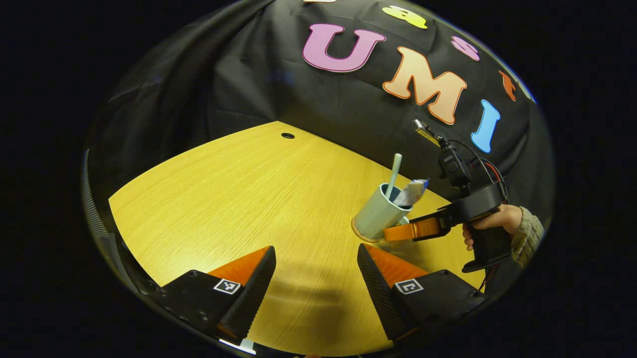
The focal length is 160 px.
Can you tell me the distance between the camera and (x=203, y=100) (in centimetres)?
48.7

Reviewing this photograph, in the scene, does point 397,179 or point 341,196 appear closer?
point 341,196

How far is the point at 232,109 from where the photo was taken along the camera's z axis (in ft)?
1.857

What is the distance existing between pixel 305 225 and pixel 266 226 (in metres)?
0.072

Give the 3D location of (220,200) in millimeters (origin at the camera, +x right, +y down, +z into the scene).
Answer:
(-190, 36, 265)

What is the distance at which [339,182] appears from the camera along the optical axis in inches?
17.55

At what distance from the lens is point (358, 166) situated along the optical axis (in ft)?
1.862

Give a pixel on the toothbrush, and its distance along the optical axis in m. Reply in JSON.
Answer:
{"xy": [393, 174], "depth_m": 0.270}

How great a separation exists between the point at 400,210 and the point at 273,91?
0.689 metres

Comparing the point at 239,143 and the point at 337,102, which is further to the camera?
the point at 337,102

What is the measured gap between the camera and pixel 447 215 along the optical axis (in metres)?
0.168

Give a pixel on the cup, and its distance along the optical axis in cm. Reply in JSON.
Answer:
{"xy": [378, 217], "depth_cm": 26.2}

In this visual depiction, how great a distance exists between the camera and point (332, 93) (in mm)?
530

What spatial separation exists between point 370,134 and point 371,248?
57.2 centimetres

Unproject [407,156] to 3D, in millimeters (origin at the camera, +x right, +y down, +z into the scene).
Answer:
(379, -133, 600)

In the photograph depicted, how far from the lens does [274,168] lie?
40.0cm

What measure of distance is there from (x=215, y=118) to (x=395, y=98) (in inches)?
30.97

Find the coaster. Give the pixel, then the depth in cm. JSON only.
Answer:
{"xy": [359, 235], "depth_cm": 29.9}

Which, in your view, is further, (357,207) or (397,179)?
(397,179)

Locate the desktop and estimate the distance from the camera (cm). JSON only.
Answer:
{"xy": [239, 199], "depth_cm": 28.5}

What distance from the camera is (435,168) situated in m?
0.582

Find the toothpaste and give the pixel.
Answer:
(412,192)
